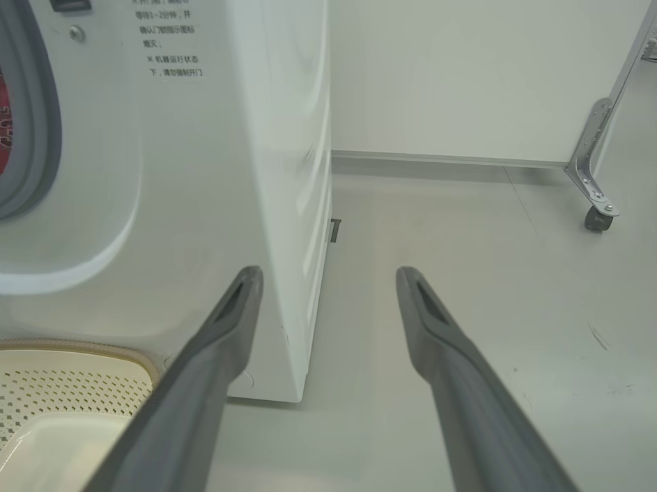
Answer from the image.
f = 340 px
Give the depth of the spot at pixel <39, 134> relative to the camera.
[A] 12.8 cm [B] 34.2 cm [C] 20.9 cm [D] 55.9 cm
[C] 20.9 cm

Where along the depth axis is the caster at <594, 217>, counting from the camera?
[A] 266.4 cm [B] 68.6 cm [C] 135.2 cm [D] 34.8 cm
[B] 68.6 cm

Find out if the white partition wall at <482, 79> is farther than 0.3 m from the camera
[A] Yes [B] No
[A] Yes

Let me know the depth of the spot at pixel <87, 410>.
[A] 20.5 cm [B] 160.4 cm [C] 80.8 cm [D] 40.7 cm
[D] 40.7 cm

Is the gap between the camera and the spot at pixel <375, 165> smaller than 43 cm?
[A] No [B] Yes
[A] No

